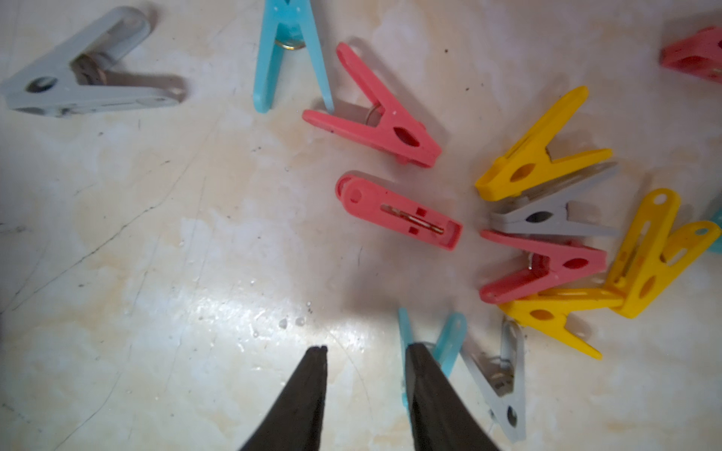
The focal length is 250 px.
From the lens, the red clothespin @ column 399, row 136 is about 10.7 centimeters away.
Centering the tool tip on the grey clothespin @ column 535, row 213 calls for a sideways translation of 7.2 centimeters to the right.
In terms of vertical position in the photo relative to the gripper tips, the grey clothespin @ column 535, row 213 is further up.
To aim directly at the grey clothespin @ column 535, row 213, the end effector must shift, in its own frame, up.
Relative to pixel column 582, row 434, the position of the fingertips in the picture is higher.
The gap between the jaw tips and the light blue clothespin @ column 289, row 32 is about 12.4 centimeters.
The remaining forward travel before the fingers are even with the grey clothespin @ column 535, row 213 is 4.2 centimeters.
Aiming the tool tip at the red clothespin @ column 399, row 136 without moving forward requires 1.0 centimeters to the right and 7.0 centimeters up.
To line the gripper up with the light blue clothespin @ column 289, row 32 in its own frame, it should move 3.4 centimeters to the left and 10.6 centimeters up.
